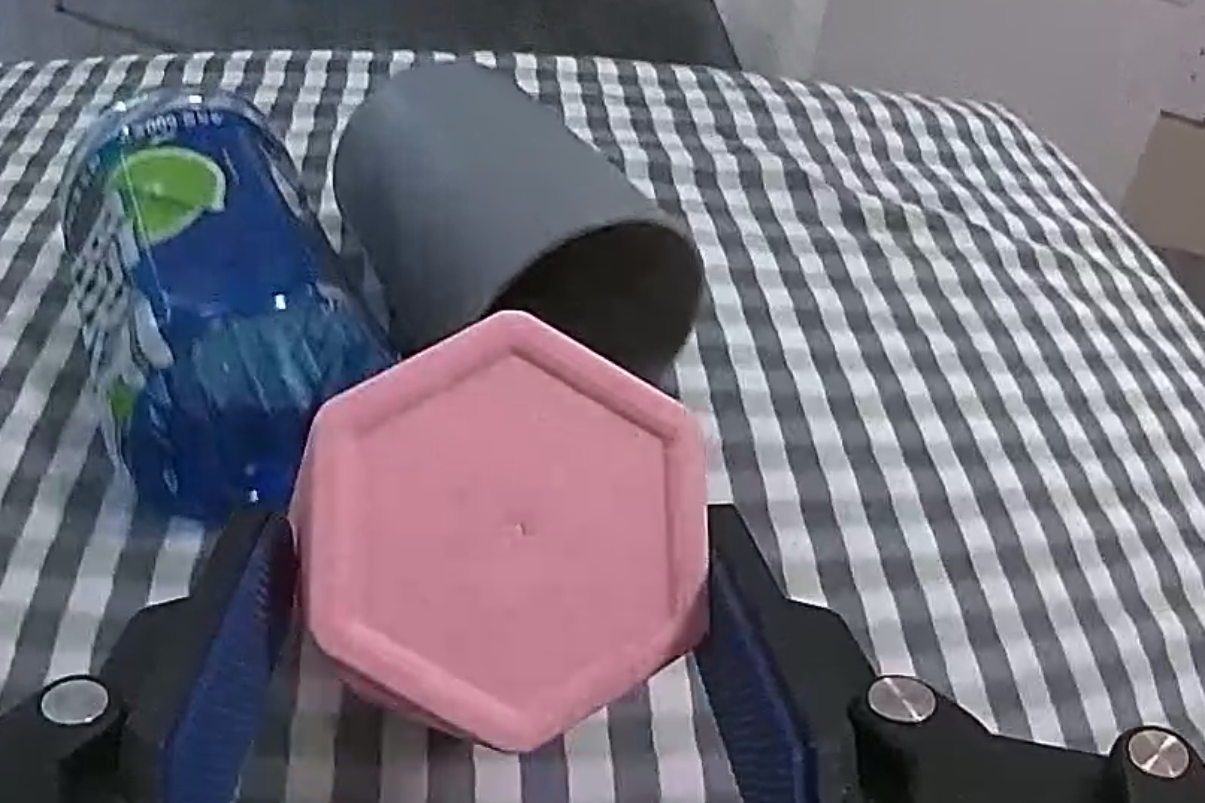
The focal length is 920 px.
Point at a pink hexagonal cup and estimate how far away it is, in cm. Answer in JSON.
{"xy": [496, 506], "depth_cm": 10.4}
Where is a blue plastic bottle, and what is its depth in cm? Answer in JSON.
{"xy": [221, 317], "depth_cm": 17.8}
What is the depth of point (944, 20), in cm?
109.8
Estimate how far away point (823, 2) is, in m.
1.120
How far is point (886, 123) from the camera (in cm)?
40.0
